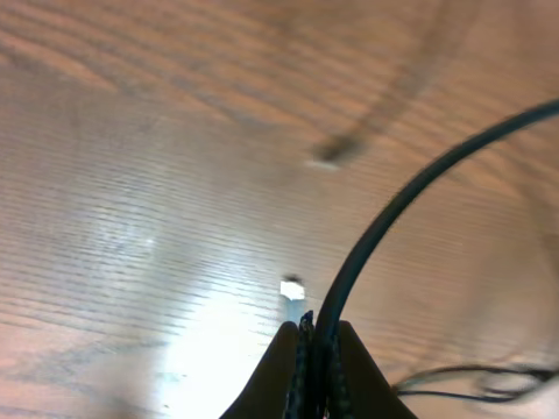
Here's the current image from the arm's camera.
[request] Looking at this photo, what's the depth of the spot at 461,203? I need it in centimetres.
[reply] 31.2 centimetres.
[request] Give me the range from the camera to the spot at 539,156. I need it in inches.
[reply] 12.2 inches.
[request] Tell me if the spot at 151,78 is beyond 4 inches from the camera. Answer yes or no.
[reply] Yes.
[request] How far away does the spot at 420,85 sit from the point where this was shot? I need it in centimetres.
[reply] 27.9 centimetres.
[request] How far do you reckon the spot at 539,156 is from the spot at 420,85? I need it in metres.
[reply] 0.134 metres.
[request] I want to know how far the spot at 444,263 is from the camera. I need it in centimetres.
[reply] 32.6 centimetres.
